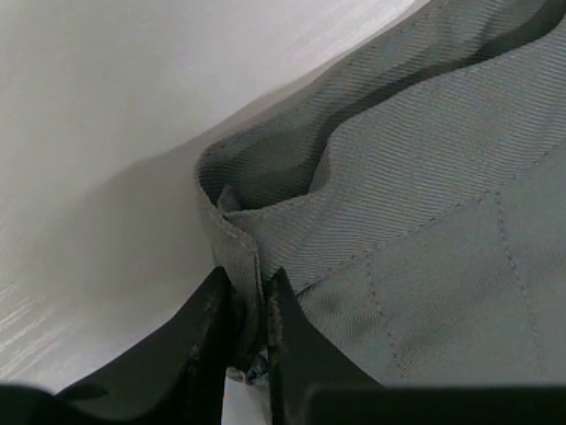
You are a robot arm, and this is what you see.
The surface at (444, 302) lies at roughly 0.18 m from the camera.
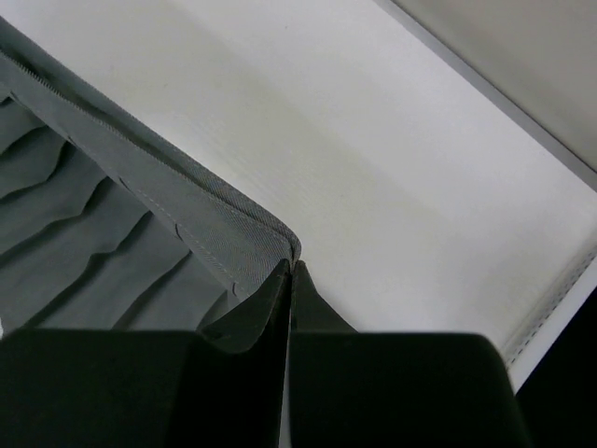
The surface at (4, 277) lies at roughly 0.35 m from the camera.
